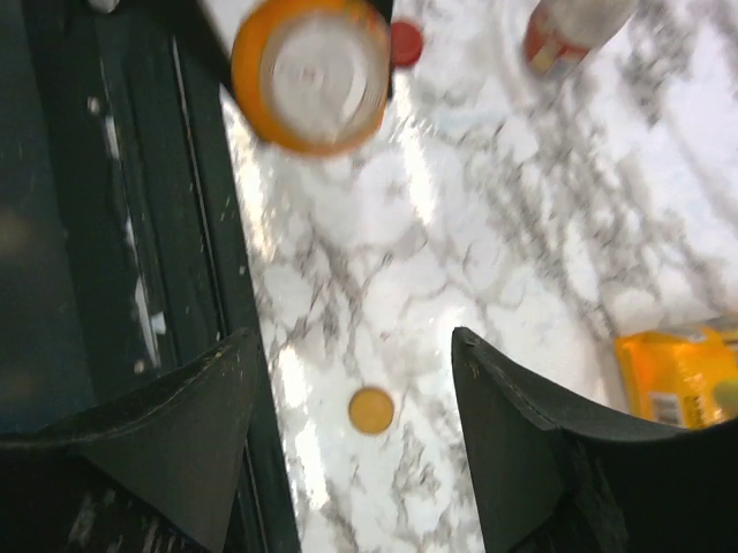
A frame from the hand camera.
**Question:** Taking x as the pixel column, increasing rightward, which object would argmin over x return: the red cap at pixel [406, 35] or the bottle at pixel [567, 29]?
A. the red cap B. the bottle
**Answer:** A. the red cap

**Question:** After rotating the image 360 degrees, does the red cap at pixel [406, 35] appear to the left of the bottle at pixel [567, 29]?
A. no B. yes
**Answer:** B. yes

